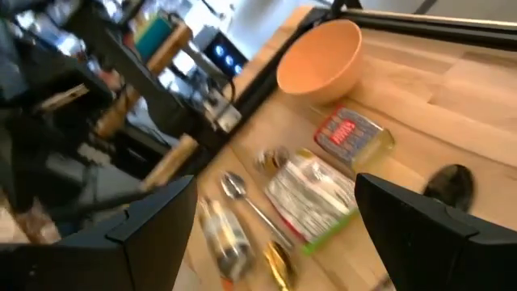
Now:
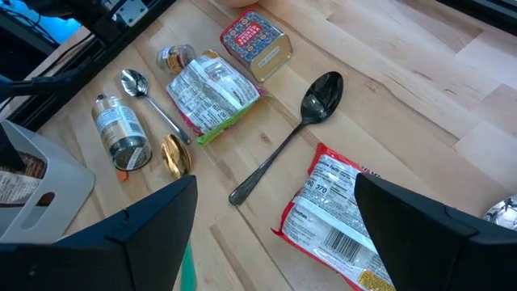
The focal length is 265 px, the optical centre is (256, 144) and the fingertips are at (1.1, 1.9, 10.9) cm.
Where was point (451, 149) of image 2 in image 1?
out of view
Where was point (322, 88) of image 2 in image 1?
[448, 187]
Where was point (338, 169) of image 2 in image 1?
out of view
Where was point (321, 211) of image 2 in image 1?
out of view
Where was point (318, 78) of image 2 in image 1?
[437, 171]
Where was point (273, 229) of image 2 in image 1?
out of view
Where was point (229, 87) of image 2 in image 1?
[331, 189]
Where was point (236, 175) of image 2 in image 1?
[350, 290]
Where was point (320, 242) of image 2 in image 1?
out of view
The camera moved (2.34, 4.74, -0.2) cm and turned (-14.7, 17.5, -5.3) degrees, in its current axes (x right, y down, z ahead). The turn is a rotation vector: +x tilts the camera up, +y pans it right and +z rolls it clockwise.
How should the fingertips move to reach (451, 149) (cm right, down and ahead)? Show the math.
In image 1: out of view, so can't triangulate
Depth by eye ≈ 26.6 cm
Right of the camera ≈ 19.8 cm
Down from the camera ≈ 0.5 cm
From the fingertips = (right, down, depth) - fingertips = (19.8, 0.5, 26.6) - (1.1, 1.9, 10.9) = (18.7, -1.4, 15.7) cm
Would closing now pinch that exact spot? no
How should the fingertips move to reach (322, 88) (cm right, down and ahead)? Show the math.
In image 1: (448, 187)
Lens distortion: small
Without the rotation = (448, 187) rotated by (14.7, -17.5, 5.3) degrees = (342, 128)
Disparity in y = 128 - 88 = 40 px
Pixels from centre = 128 - 144 = -16 px
Depth = (focal length × move down - pixels from centre × move ahead) / disparity = (265 × 4.74 - (-16) × (-0.2)) / 40 = (1256.1 - 3.2) / 40 = 1252.9 / 40 = 31.3 cm
Right of the camera = (x - centre x) × depth / focal length = (322 - 256) × 31.3 / 265 = 7.8 cm
Down from the camera = (y - centre y) × depth / focal length = (88 - 144) × 31.3 / 265 = -6.6 cm
From the fingertips = (right, down, depth) - fingertips = (7.8, -6.6, 31.3) - (1.1, 1.9, 10.9) = (6.7, -8.5, 20.4) cm
Would closing now pinch that exact spot? no
